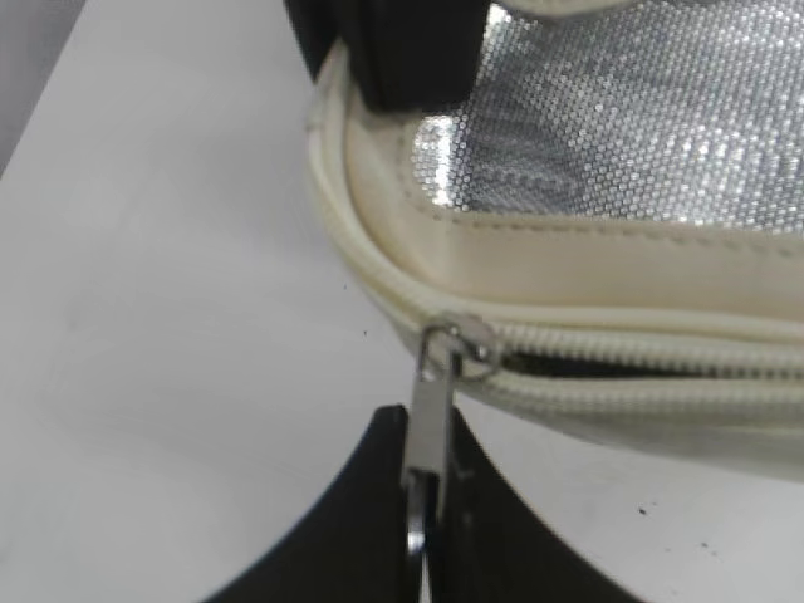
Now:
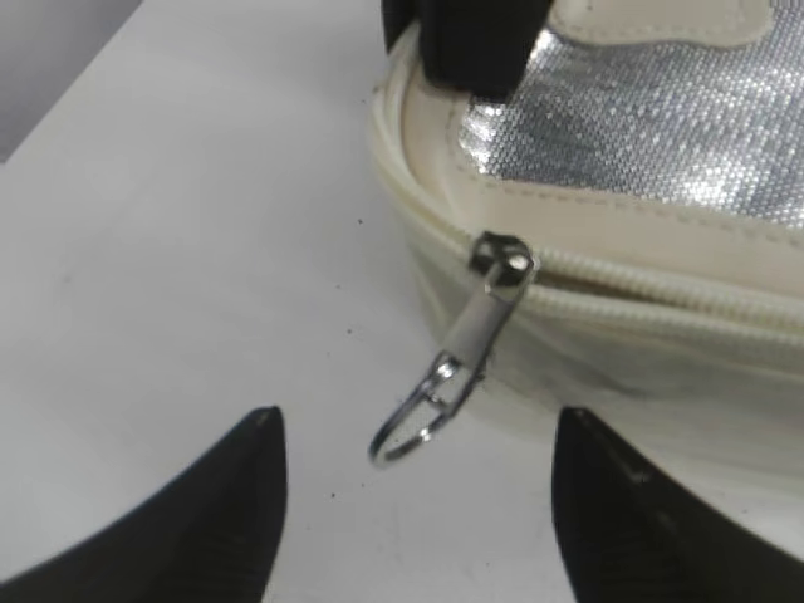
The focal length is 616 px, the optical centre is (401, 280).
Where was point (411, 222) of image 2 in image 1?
[373, 286]
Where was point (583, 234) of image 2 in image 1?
[566, 272]
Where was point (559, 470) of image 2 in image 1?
on the gripper
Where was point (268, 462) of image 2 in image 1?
on the gripper
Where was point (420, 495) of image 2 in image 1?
hidden
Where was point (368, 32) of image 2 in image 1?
out of view
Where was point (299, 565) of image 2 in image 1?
hidden
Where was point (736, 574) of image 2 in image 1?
on the gripper
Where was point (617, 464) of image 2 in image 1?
on the gripper
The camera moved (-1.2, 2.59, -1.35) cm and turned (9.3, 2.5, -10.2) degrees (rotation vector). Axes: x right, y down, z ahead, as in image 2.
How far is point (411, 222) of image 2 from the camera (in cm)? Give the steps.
Match in image 1: (373, 286)
Lens distortion: small
Corrected for the turn = (373, 286) rotated by (-9.3, -2.5, 10.2) degrees = (336, 379)
Shift in y = 379 - 222 = 157 px
Pixels from centre = 379 - 280 = 99 px
Depth = (focal length * move down - pixels from centre * move ahead) / shift = (616 * 2.59 - 99 * (-1.35)) / 157 = (1595.44 - (-133.65)) / 157 = 1729.09 / 157 = 11.0 cm
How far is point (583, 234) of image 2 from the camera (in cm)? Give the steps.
Match in image 1: (566, 272)
Lens distortion: small
Corrected for the turn = (566, 272) rotated by (-9.3, -2.5, 10.2) degrees = (530, 399)
Shift in y = 399 - 234 = 165 px
Pixels from centre = 399 - 280 = 119 px
Depth = (focal length * move down - pixels from centre * move ahead) / shift = (616 * 2.59 - 119 * (-1.35)) / 165 = (1595.44 - (-160.65)) / 165 = 1756.09 / 165 = 10.6 cm
